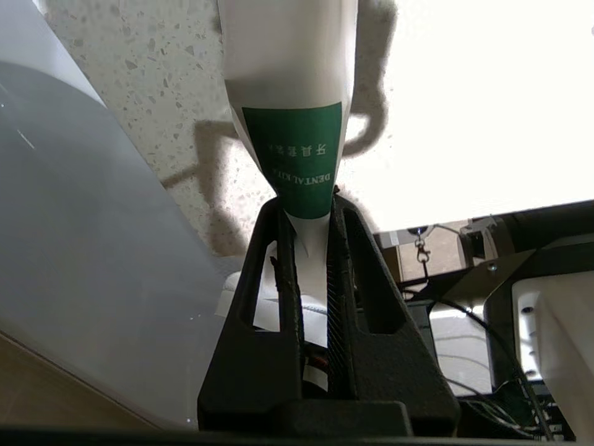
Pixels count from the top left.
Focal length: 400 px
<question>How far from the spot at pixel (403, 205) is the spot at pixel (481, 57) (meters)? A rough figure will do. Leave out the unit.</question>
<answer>0.09</answer>
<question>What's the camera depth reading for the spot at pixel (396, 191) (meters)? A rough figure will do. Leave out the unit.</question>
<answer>0.24</answer>
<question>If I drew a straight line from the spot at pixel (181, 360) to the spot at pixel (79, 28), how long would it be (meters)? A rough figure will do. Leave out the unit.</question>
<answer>1.36</answer>
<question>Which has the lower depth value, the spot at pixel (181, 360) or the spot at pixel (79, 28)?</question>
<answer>spot at pixel (79, 28)</answer>
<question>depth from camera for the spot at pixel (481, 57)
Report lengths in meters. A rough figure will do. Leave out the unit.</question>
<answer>0.18</answer>
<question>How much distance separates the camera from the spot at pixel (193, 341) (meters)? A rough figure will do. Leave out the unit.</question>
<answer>1.43</answer>
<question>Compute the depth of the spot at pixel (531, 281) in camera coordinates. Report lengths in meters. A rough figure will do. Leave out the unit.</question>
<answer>0.39</answer>
